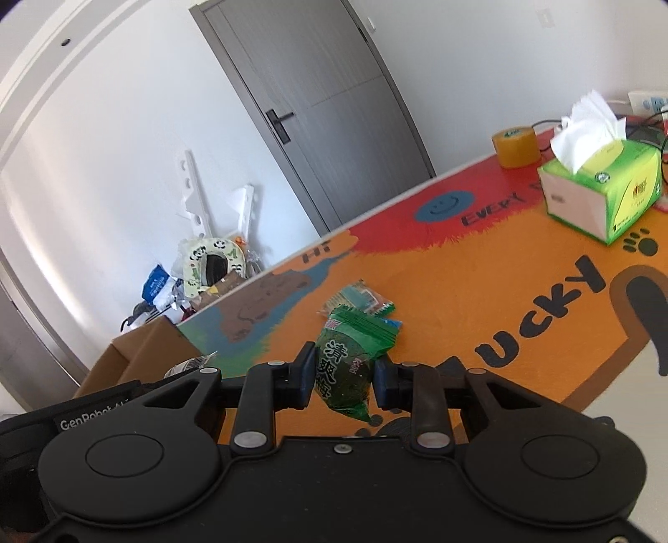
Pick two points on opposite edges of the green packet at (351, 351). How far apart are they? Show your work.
True size ≈ 4.2 cm
Opposite edges: (333, 409), (364, 313)
Apparent size = √((364 - 333)² + (409 - 313)²) = 101 px
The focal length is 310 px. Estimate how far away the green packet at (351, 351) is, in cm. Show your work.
Depth = focal length × true size / apparent size = 310 × 4.2 / 101 = 12.9 cm
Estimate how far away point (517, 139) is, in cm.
38.2
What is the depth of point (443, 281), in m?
0.286
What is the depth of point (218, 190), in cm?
168.9
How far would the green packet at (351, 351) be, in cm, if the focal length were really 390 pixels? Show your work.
Depth = focal length × true size / apparent size = 390 × 4.2 / 101 = 16.2 cm
